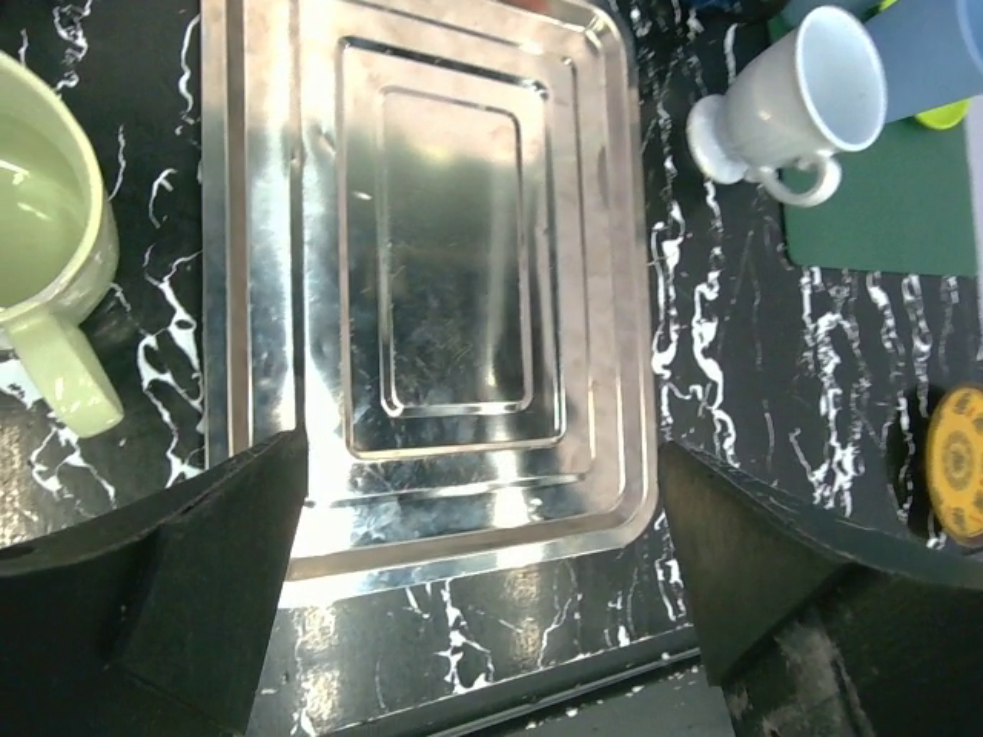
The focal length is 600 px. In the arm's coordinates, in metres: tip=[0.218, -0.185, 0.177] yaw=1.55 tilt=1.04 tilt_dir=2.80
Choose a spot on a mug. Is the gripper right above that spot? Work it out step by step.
Mug: at (59, 249)
Spot straight below the gripper: (331, 439)
Error right in the image ≈ -0.117 m
Error up in the image ≈ 0.079 m
Image right, in the arm's axes = (cos(yaw), sin(yaw)) = (cos(1.55), sin(1.55)) = (0.021, 1.000)
Image up, in the arm's axes = (-sin(yaw), cos(yaw)) = (-1.000, 0.021)
Move = error right × image right + error up × image up = -0.117 × (0.021, 1.000) + 0.079 × (-1.000, 0.021) = (-0.081, -0.115) m
New position = tip + move = (0.218, -0.185) + (-0.081, -0.115) = (0.137, -0.300) m
Distance to move = √((-0.081)² + (-0.115)²) = 0.141 m
Lined up (within 0.02 m)? 0.141 ≥ 0.02, so no
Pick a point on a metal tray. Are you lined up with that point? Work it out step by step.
Metal tray: at (427, 287)
Spot straight below the gripper: (331, 439)
Error right in the image ≈ 0.048 m
Error up in the image ≈ 0.082 m
Image right, in the arm's axes = (cos(yaw), sin(yaw)) = (cos(1.55), sin(1.55)) = (0.021, 1.000)
Image up, in the arm's axes = (-sin(yaw), cos(yaw)) = (-1.000, 0.021)
Move = error right × image right + error up × image up = 0.048 × (0.021, 1.000) + 0.082 × (-1.000, 0.021) = (-0.081, 0.050) m
New position = tip + move = (0.218, -0.185) + (-0.081, 0.050) = (0.137, -0.135) m
Distance to move = √((-0.081)² + 0.050²) = 0.095 m
Lined up (within 0.02 m)? 0.095 ≥ 0.02, so no
